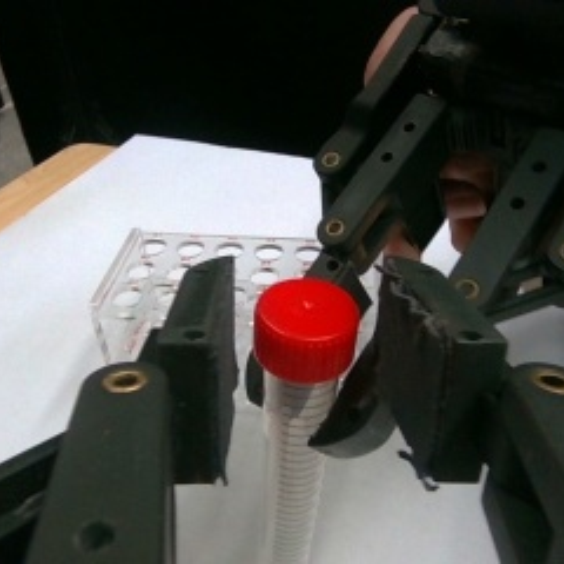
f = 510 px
How wide is the red cap, for grasping purposes, in centimeters?
Answer: 2.0
What's the depth to the red cap, in centimeters?
Answer: 10.3
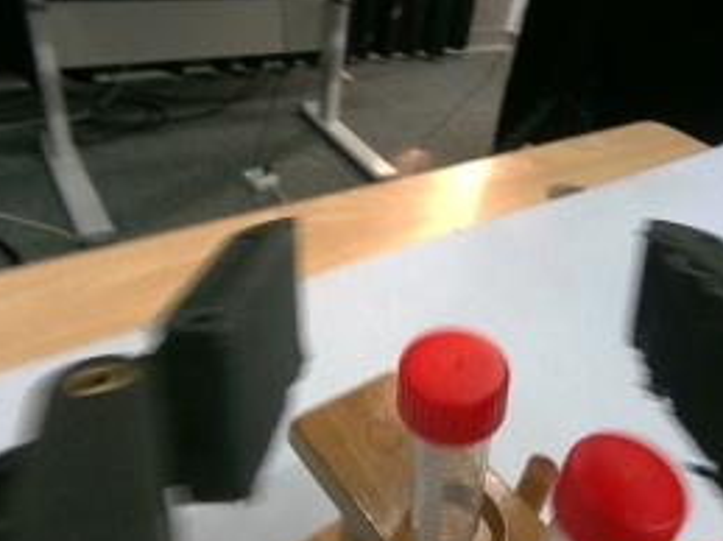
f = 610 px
What's the depth to the red cap located at (450, 375), in centimeters?
Answer: 11.1
